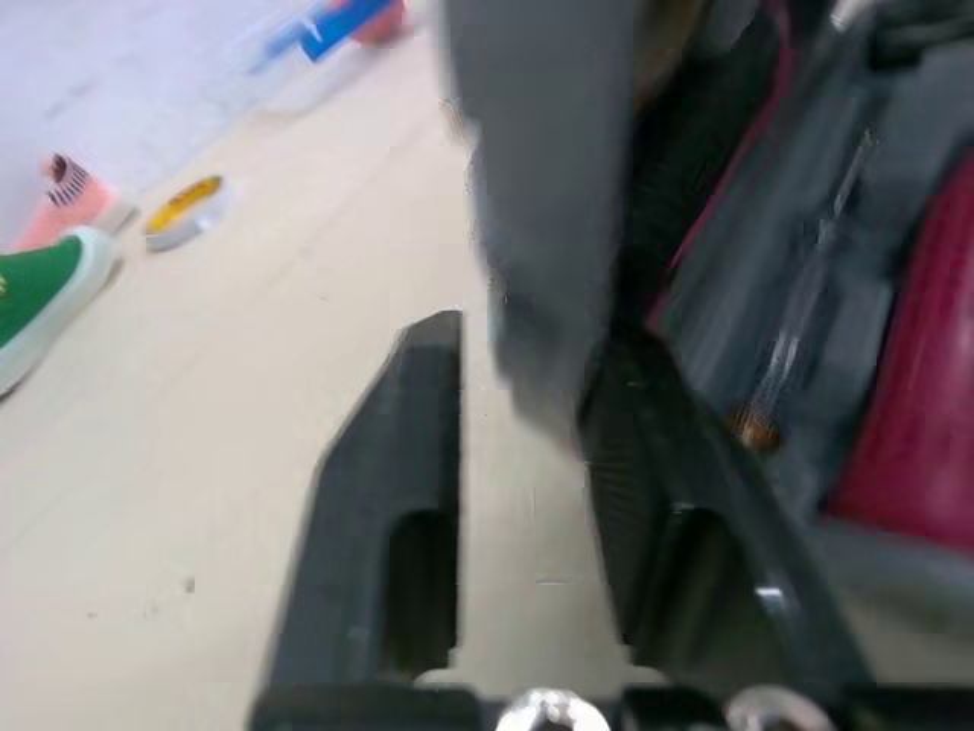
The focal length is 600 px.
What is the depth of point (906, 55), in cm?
18.7
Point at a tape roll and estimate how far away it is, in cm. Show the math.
Location: (190, 212)
Edge pixels: (146, 240), (226, 189)
Size in the image = √((226 - 146)² + (240 - 189)²) = 95 px
Physical size ≈ 7.8 cm
Distance from the camera = focal length · physical size / size in the image = 600 · 7.8 / 95 = 49.3 cm
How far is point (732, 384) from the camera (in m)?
0.14
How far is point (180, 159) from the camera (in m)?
0.65
